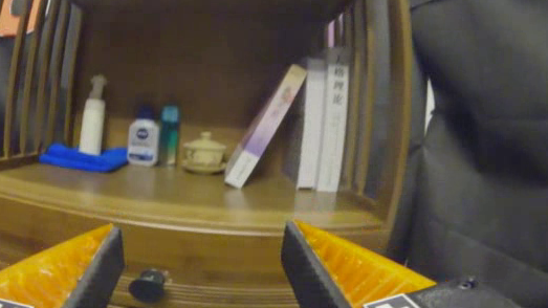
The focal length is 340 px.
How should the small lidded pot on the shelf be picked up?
Gently, keeping the lid on
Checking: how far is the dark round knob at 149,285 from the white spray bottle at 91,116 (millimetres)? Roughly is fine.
436 mm
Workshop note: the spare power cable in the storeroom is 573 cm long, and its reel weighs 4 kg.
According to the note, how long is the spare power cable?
573 cm
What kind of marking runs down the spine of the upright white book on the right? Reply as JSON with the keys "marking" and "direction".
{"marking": "dark printed characters", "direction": "vertical"}
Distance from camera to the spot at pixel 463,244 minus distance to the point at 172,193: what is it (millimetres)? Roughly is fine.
303 mm
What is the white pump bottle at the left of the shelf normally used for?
It is used to dispense a liquid, such as soap or lotion, by pressing the top.
